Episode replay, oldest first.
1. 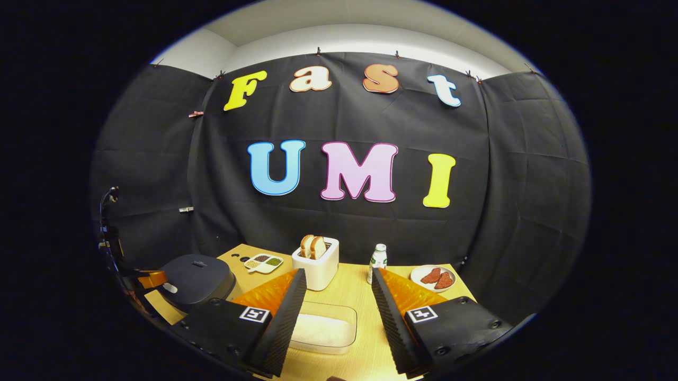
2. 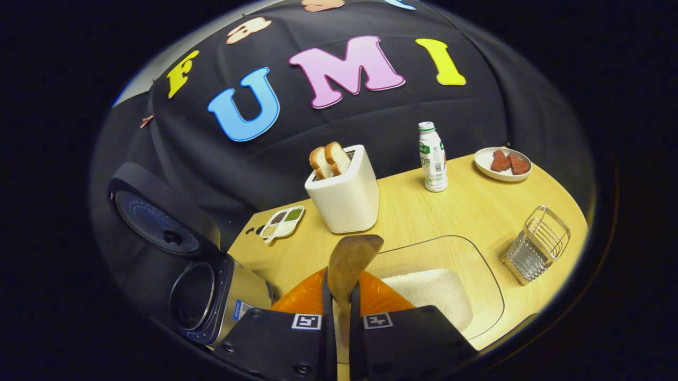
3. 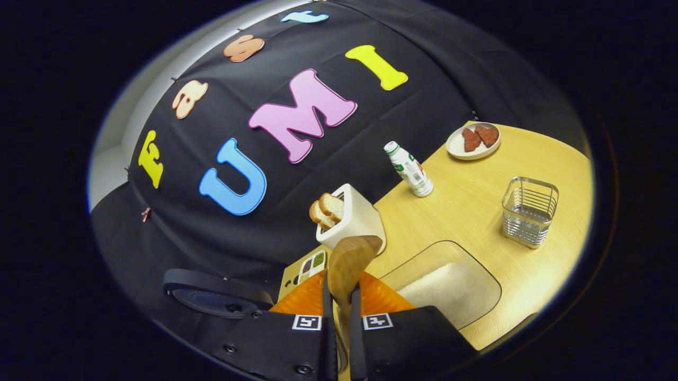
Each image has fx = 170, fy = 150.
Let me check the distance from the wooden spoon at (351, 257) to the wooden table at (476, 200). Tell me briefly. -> Somewhere around 38.6 cm.
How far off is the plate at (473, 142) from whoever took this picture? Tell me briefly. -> About 40.6 cm from the camera.
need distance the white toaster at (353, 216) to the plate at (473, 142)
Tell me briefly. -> Around 48.3 cm, point to point.
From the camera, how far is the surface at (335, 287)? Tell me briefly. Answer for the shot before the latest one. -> Approximately 9.9 cm.
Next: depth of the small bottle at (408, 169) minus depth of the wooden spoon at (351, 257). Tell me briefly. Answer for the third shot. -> Approximately 32.0 cm.
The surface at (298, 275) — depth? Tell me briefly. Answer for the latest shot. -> 61.6 cm, roughly.
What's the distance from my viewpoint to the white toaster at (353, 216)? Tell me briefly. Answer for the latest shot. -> Close to 38.3 cm.
